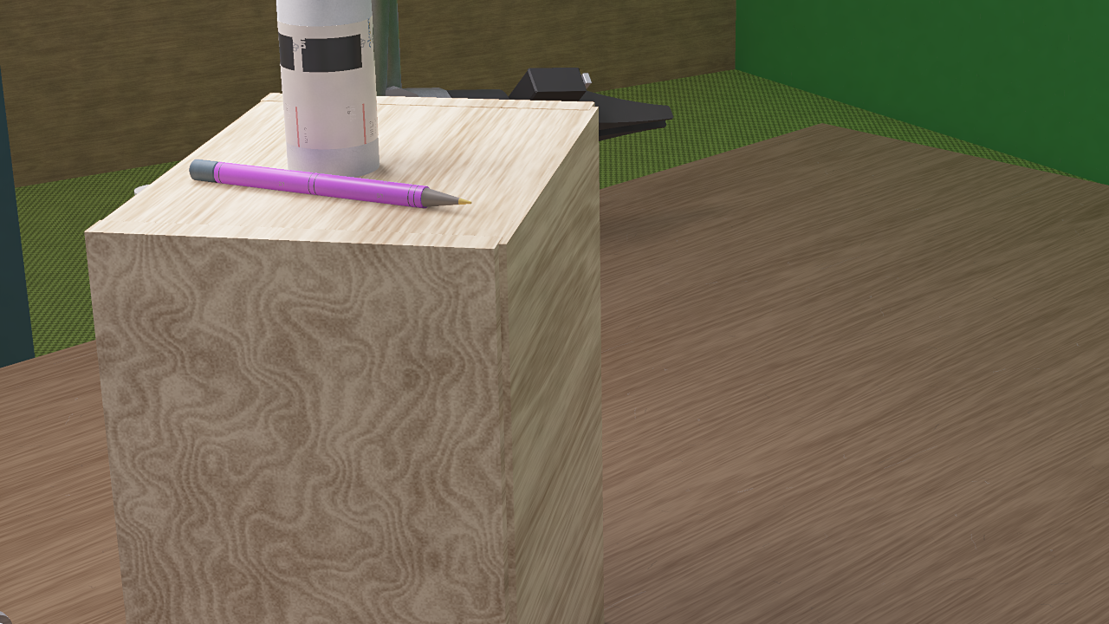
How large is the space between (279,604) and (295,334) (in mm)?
136

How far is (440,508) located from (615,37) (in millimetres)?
4861

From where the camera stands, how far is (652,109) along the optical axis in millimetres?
1787

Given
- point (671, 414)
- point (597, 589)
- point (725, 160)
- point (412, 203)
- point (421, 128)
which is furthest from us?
point (725, 160)

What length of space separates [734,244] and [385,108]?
82.5cm

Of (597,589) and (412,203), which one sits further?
(597,589)

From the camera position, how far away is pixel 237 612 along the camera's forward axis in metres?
0.905

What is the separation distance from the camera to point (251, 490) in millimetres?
881

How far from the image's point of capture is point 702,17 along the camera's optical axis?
5.781 meters

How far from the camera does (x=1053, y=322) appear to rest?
1.621 meters

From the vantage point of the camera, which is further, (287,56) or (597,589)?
(597,589)

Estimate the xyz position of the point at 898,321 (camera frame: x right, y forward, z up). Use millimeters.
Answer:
(289, 1630, -8)

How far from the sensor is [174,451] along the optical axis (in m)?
0.882

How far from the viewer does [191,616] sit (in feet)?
2.988

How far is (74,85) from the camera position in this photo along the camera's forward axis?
483.9 cm

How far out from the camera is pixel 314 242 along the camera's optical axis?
83.3 cm

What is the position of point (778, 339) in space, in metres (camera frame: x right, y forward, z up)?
(0.184, 1.597, -0.022)

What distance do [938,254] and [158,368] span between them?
1070 mm

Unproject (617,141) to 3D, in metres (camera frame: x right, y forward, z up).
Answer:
(0.166, 5.140, 0.451)

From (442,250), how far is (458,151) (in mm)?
153

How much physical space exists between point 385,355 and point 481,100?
10.09 inches

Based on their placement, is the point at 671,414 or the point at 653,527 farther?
the point at 671,414

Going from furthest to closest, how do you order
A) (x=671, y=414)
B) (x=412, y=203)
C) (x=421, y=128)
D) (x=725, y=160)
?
(x=725, y=160), (x=671, y=414), (x=421, y=128), (x=412, y=203)
